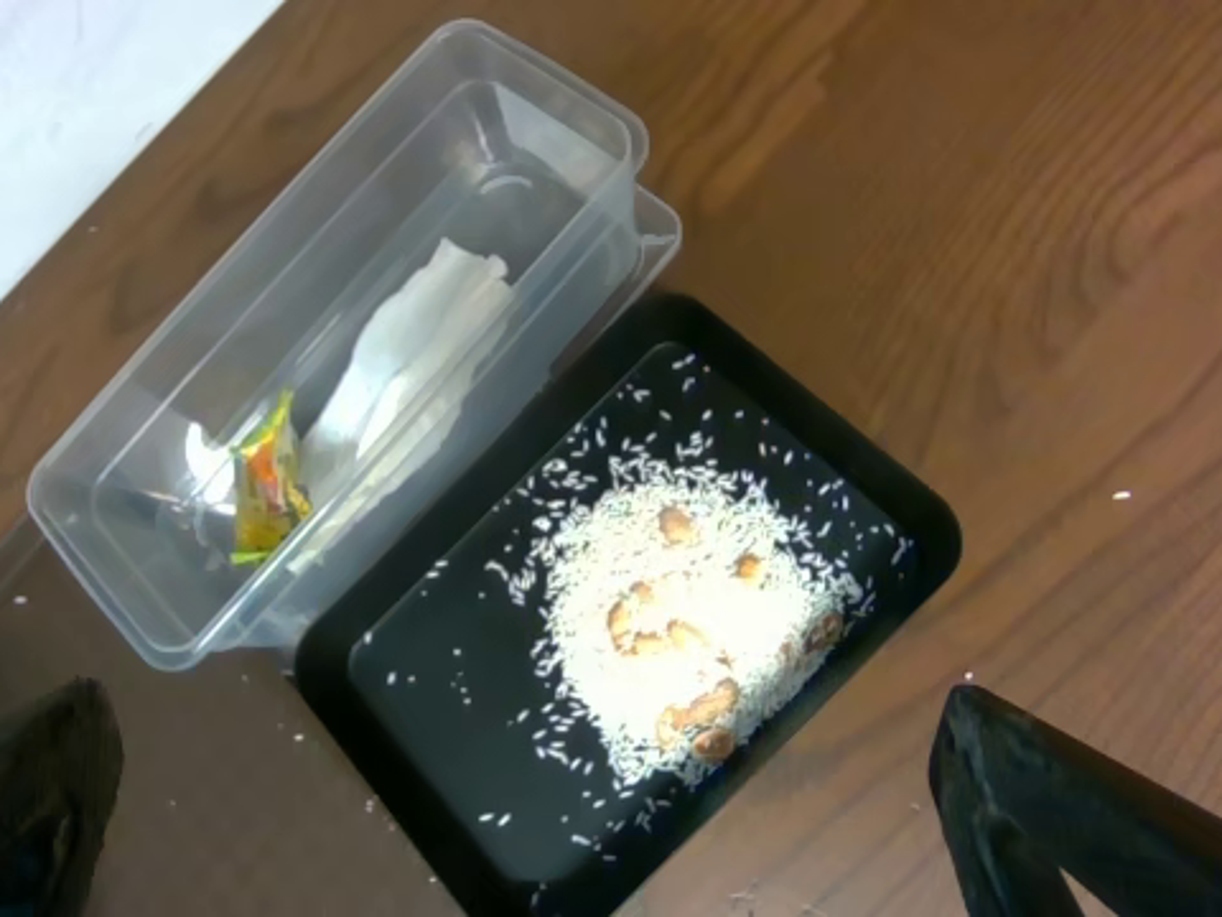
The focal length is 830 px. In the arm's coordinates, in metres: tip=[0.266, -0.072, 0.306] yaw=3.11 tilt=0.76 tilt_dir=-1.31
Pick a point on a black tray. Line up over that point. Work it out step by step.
Black tray: pixel (428, 622)
Spot straight below the gripper: (695, 719)
Gap right in the image ≈ -0.133 m
Gap up in the image ≈ 0.047 m
Image right, in the arm's axes = (cos(yaw), sin(yaw)) = (cos(3.11), sin(3.11)) = (-1.000, 0.032)
Image up, in the arm's axes = (-sin(yaw), cos(yaw)) = (-0.032, -1.000)
Move = gap right × image right + gap up × image up = -0.133 × (-1.000, 0.032) + 0.047 × (-0.032, -1.000) = (0.131, -0.051) m
New position = tip + move = (0.266, -0.072) + (0.131, -0.051) = (0.397, -0.123) m
Length of the move = √(0.131² + (-0.051)²) = 0.141 m
Already lined up (within 0.02 m)? 0.141 ≥ 0.02, so no
